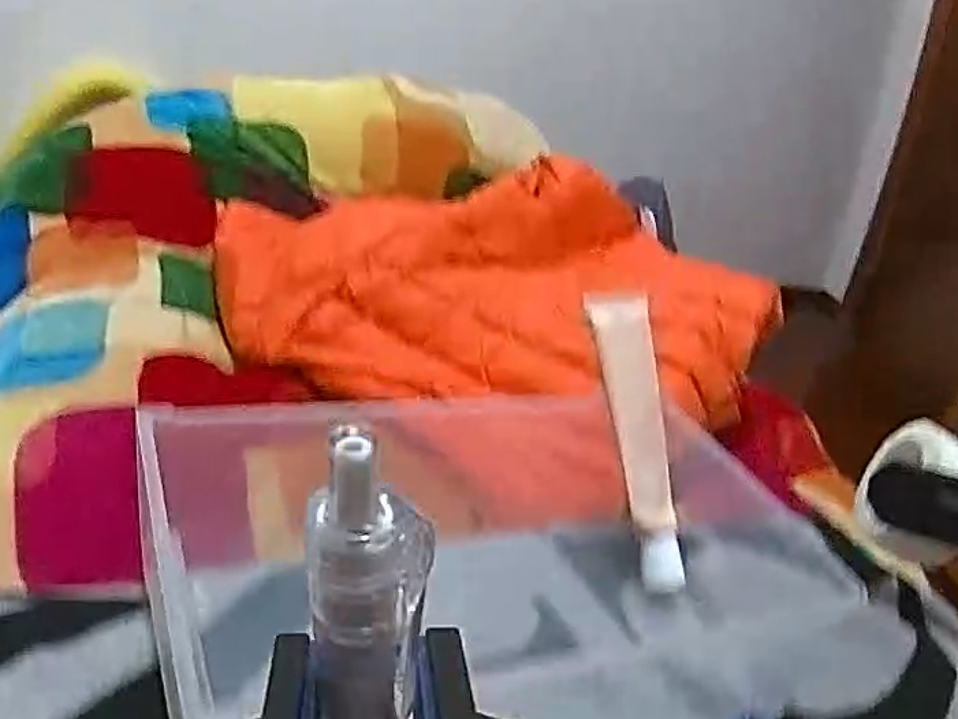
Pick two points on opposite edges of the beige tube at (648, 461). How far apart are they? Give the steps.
True span ≈ 14.5 cm
Opposite edges: (613, 297), (676, 591)
Apparent span = √((676 - 613)² + (591 - 297)²) = 301 px
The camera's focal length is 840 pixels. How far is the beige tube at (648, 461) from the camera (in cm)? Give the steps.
Depth = focal length · true span / apparent span = 840 · 14.5 / 301 = 40.5 cm
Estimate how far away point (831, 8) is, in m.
1.80
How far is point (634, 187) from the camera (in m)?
1.83
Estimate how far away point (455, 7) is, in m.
1.64
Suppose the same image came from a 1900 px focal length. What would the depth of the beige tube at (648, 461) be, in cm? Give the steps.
Depth = focal length · true span / apparent span = 1900 · 14.5 / 301 = 91.5 cm
